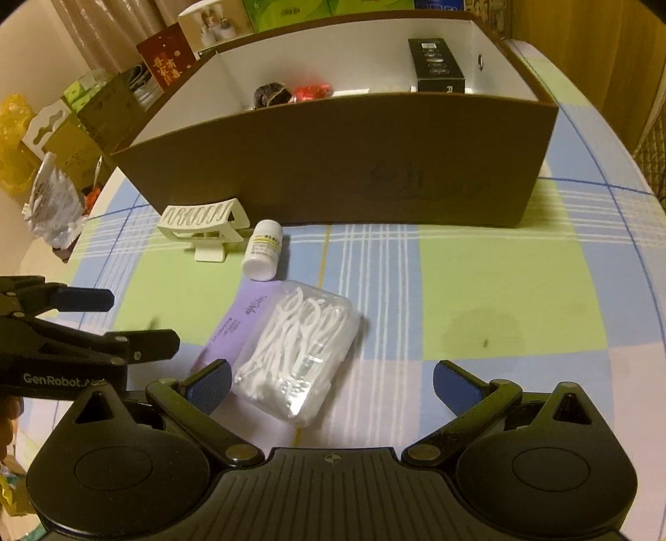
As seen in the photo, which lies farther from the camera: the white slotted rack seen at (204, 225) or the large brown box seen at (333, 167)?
the white slotted rack
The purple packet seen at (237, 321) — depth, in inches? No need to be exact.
8 inches
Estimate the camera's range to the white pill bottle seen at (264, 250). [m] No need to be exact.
0.23 meters
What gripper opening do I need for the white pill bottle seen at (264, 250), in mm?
27 millimeters
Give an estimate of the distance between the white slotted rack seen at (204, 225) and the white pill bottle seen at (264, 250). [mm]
60 millimeters
